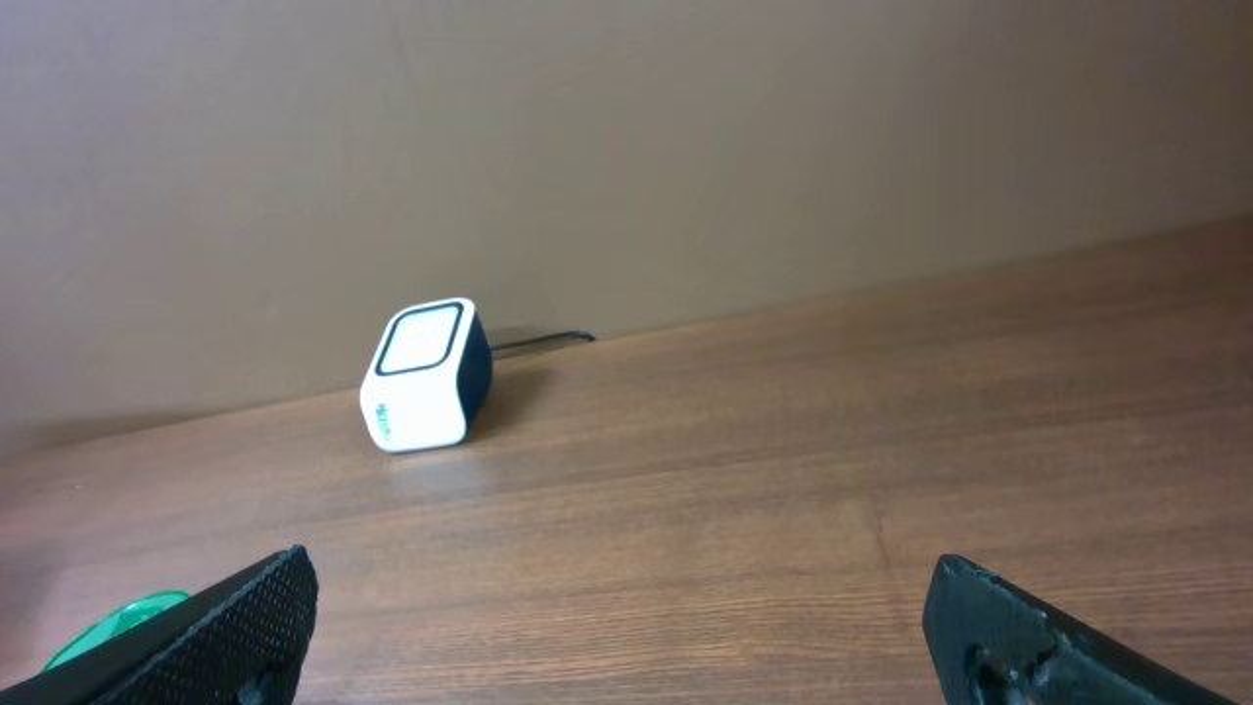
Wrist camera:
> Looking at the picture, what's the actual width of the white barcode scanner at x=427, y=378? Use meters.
Maybe 0.111 meters.
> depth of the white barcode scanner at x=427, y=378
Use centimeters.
It's roughly 51.1 centimeters from the lens.
